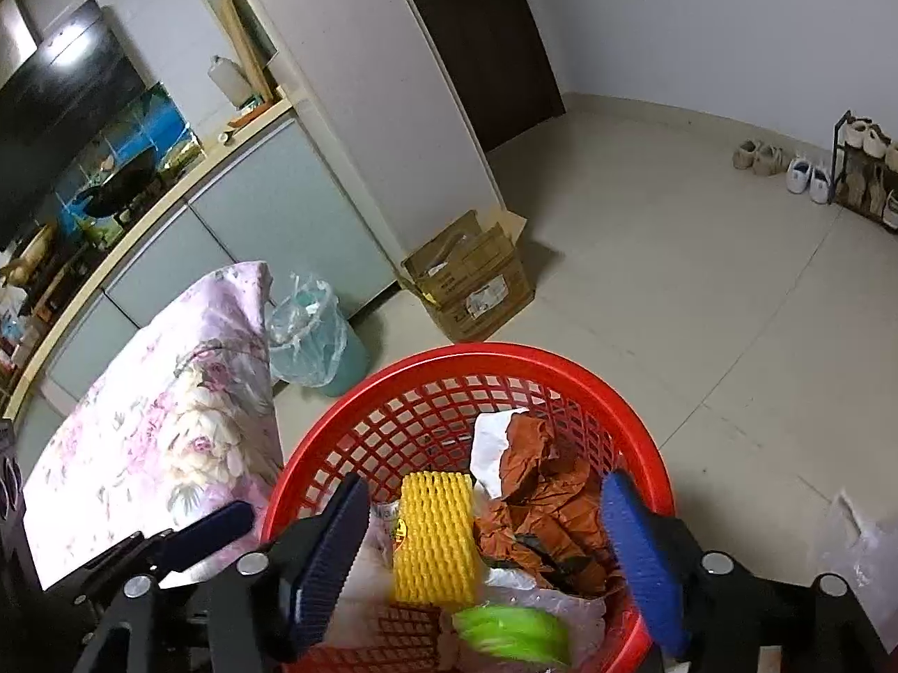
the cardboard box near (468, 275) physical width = 29 centimetres
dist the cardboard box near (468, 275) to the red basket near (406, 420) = 83 centimetres
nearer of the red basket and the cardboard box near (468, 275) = the red basket
